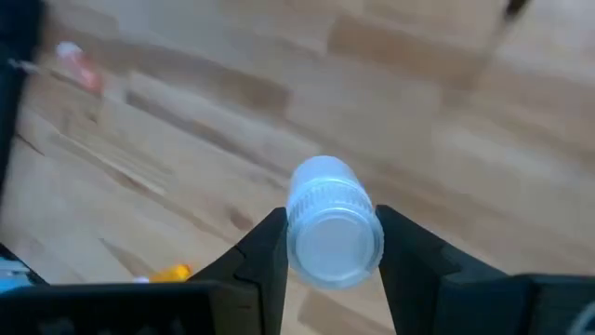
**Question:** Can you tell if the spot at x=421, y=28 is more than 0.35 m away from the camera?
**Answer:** no

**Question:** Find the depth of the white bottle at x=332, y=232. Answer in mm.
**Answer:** 91 mm from the camera.

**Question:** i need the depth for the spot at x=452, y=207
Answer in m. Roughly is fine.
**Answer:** I'd say 0.26 m.

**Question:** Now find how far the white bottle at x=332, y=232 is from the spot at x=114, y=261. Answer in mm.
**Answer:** ~428 mm

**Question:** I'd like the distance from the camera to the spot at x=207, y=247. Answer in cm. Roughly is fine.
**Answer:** About 35 cm from the camera.

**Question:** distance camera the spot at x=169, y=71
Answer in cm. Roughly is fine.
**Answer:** About 36 cm.

